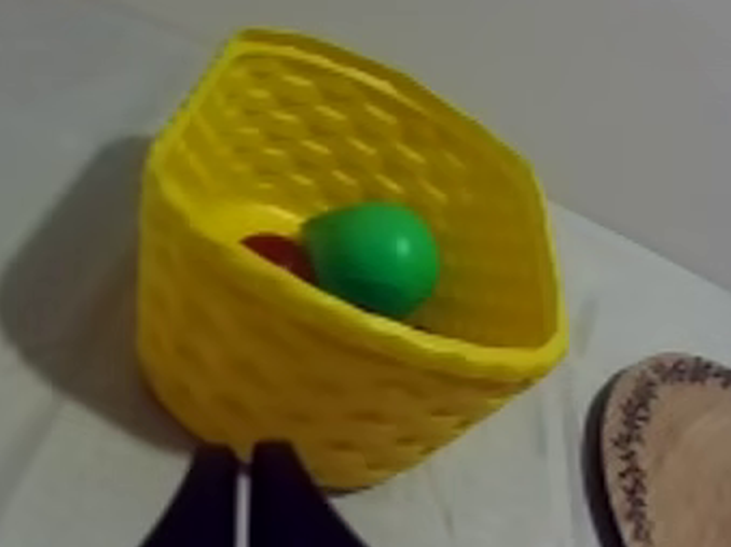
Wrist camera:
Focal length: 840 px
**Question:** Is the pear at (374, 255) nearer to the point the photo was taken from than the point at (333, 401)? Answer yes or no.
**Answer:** no

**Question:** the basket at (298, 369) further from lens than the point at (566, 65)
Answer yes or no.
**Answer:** no

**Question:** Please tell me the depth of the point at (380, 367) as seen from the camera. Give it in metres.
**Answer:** 0.289 m

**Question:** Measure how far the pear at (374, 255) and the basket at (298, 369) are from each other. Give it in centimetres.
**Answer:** 13.8 cm

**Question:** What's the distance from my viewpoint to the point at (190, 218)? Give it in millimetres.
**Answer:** 281 mm

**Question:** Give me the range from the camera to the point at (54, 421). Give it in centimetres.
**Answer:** 32.2 cm

